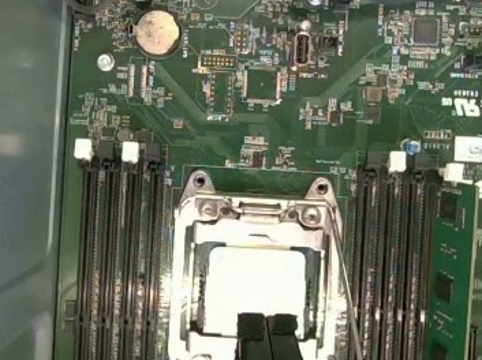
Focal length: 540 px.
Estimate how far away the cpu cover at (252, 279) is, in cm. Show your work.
Actual size ≈ 7.5 cm
Endpoints: (172, 276), (338, 284)
Size in pixels = √((338 - 172)² + (284 - 276)²) = 166 px
Depth = focal length × actual size / size in pixels = 540 × 7.5 / 166 = 24.4 cm
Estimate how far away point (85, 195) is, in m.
0.245
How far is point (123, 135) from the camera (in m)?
0.248
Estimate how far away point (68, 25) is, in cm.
24.7
